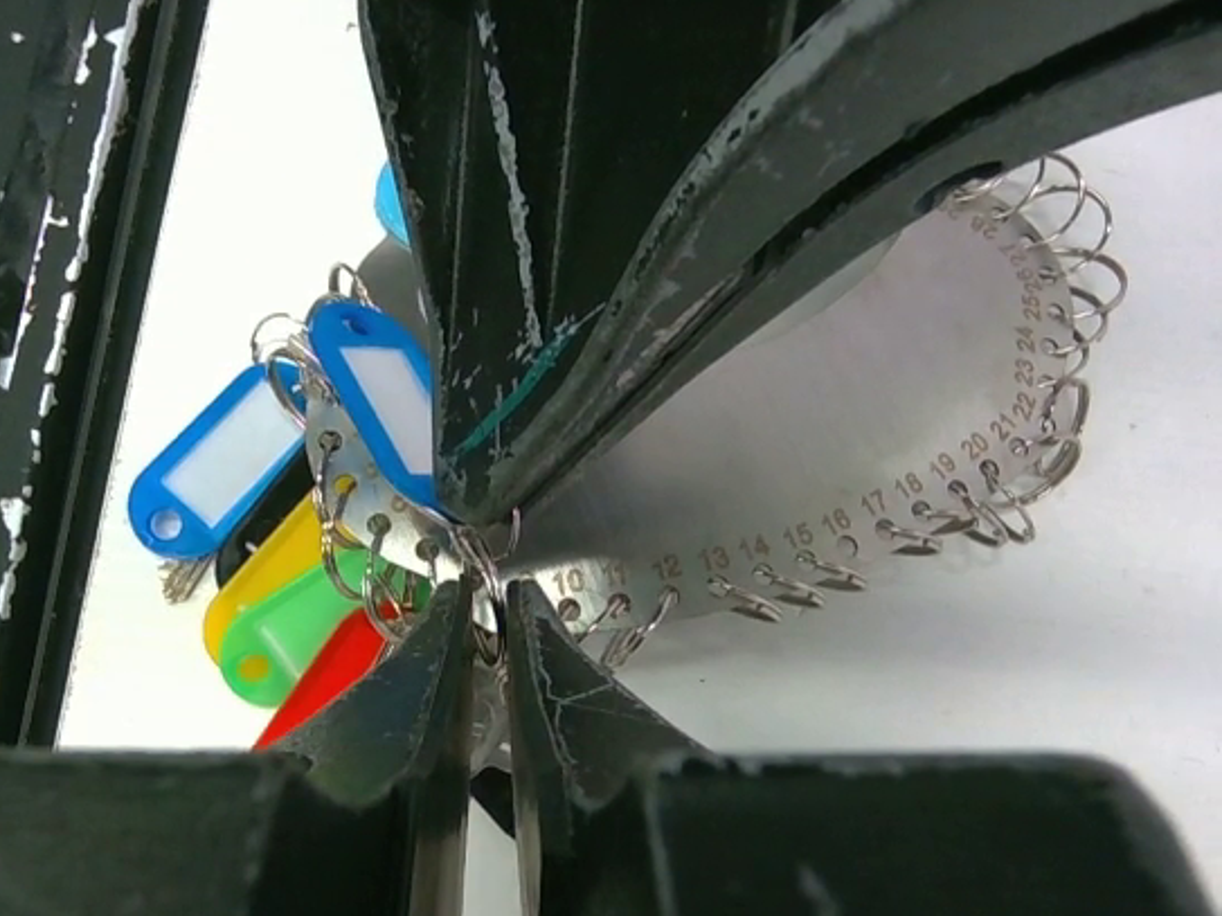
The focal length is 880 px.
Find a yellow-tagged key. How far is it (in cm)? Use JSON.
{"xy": [289, 550], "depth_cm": 17.5}
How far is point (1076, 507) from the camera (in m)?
0.20
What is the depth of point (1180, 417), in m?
0.20
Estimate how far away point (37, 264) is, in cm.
18.7
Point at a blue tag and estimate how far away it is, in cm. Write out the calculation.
Location: (210, 476)
Edge pixels: (144, 545), (281, 408)
Apparent size = sqrt((281 - 144)**2 + (545 - 408)**2) = 194 px
Physical size ~ 4.0 cm
Depth = focal length * physical size / apparent size = 880 * 4.0 / 194 = 18.1 cm
